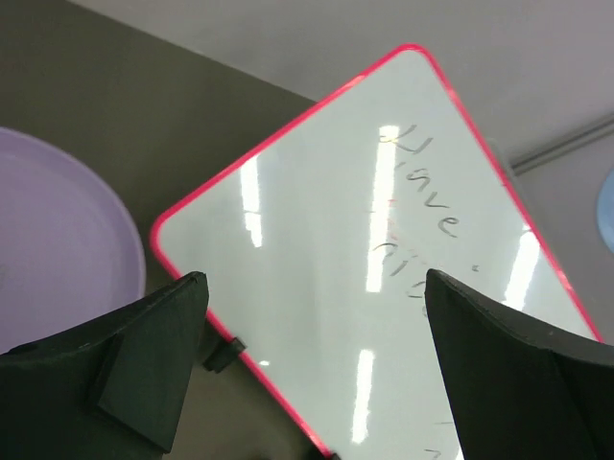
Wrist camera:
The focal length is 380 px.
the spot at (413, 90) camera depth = 13.3 inches
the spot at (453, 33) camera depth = 18.9 inches
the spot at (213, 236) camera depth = 12.0 inches
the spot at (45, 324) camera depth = 9.6 inches
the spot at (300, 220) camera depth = 12.6 inches
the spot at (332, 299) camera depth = 13.0 inches
